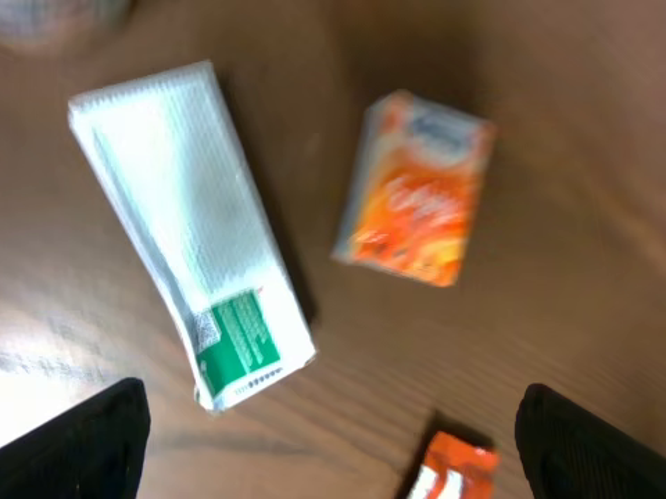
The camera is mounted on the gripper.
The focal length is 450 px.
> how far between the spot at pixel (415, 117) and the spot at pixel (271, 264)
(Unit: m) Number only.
0.084
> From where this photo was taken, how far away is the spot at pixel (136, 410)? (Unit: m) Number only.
0.095
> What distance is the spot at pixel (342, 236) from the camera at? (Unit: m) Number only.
0.210
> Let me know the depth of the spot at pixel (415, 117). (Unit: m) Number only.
0.184
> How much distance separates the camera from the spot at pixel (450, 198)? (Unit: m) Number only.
0.189
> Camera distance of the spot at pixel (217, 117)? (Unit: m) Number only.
0.170
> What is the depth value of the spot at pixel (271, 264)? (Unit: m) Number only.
0.181
